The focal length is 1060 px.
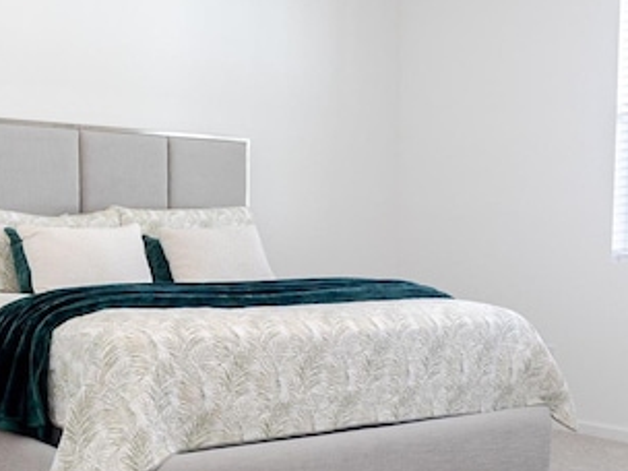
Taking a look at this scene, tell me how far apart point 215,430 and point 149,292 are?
587 millimetres

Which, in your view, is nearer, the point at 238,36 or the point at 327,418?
the point at 327,418

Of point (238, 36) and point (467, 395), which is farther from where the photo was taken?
point (238, 36)

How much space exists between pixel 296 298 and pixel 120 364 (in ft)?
3.15

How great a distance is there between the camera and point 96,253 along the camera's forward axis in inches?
164

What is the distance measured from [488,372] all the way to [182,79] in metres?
2.39

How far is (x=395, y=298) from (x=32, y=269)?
141cm

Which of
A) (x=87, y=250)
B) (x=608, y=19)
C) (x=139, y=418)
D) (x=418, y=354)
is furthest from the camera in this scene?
(x=608, y=19)

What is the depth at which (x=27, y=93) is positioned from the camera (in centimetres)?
474

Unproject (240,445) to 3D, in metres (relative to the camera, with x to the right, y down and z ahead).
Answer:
(-0.21, 0.60, 2.99)

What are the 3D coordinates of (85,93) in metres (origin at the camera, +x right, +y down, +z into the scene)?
(-1.05, -0.65, 4.93)

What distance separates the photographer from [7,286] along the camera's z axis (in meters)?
4.21

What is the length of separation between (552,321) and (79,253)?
2474 millimetres

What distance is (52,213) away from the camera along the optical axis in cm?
470

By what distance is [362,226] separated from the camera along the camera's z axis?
6.07 meters

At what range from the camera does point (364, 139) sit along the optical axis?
6.09 metres

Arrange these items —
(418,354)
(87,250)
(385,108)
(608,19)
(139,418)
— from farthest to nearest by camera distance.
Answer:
1. (385,108)
2. (608,19)
3. (87,250)
4. (418,354)
5. (139,418)

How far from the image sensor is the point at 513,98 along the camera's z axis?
5.56 meters

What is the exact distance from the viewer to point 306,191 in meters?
5.84

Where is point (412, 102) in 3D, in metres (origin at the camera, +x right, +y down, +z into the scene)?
(0.56, -0.75, 6.14)

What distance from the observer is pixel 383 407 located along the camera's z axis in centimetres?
334

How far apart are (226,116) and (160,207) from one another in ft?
2.18

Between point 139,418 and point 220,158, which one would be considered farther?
point 220,158
